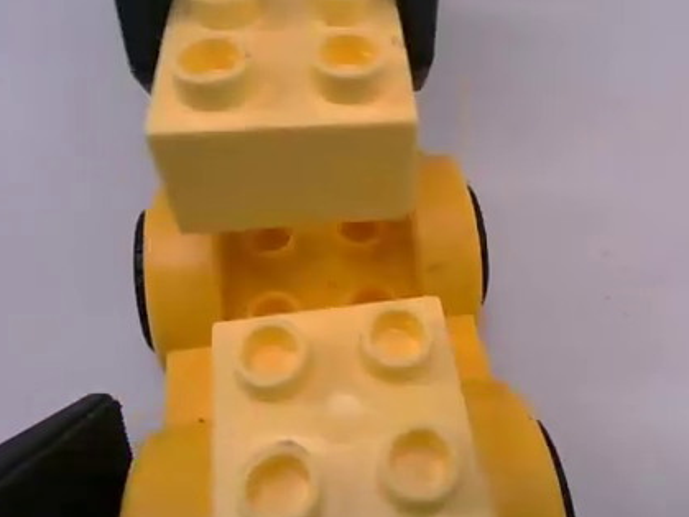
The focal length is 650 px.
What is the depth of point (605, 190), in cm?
16.5
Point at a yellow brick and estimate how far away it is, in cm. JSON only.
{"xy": [347, 475], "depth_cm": 7.6}
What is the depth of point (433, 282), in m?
0.112
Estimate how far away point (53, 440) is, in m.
0.078
